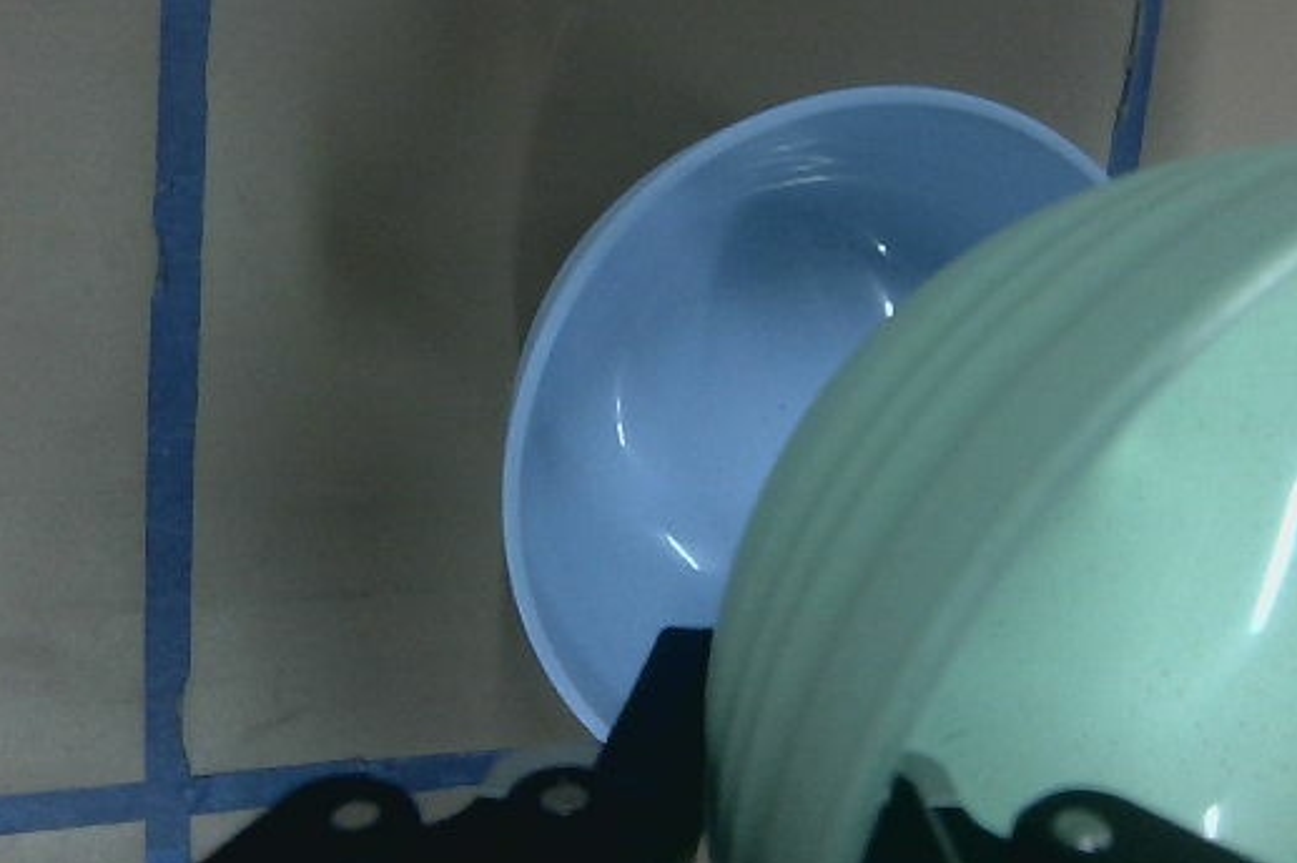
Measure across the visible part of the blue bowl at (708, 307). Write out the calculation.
Physical span: about 12.6 cm
Opposite edges: (512, 584), (946, 90)
Apparent span = sqrt((946 - 512)^2 + (584 - 90)^2) = 658 px
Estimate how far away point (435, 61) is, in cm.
26.2
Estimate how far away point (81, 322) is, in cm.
25.3
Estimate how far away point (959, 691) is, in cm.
16.4
